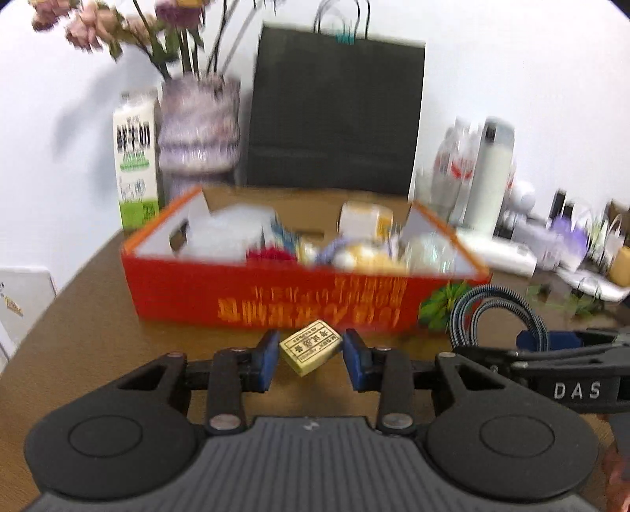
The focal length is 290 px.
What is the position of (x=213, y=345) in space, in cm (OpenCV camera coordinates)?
(-8.3, 6.8, 23.1)

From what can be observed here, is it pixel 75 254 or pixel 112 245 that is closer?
pixel 112 245

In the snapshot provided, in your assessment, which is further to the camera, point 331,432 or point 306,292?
point 306,292

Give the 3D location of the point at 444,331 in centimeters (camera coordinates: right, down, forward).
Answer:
(12.6, 6.5, 25.7)

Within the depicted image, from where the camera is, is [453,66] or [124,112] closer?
[124,112]

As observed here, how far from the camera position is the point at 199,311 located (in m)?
0.236

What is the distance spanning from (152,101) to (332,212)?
1.128 feet

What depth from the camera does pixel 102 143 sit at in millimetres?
444

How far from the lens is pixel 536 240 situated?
410 mm

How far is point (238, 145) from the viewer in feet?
1.396

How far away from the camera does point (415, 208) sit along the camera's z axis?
1.366ft

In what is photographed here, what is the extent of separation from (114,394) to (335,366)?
186 mm

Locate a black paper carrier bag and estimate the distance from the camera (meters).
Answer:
(339, 114), 0.394 meters

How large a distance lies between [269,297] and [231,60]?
44.5cm

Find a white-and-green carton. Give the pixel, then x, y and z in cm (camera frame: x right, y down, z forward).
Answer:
[136, 158], at (-28.0, -16.8, 38.4)

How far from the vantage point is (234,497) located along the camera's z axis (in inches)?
1.44

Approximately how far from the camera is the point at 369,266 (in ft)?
0.885

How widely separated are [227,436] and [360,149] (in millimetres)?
429

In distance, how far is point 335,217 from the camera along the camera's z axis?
436 millimetres

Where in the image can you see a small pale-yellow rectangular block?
(310, 345)
